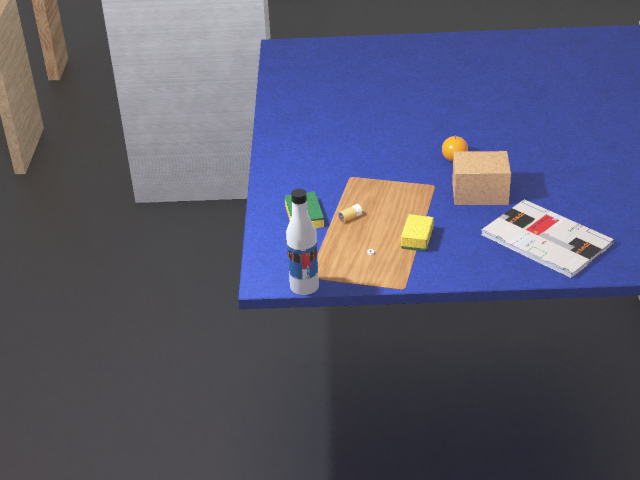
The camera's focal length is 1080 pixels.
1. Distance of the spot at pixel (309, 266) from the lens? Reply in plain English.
It's roughly 2.17 m from the lens.
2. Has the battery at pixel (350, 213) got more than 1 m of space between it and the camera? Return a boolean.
True
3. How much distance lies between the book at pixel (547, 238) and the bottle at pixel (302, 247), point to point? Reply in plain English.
0.55 m
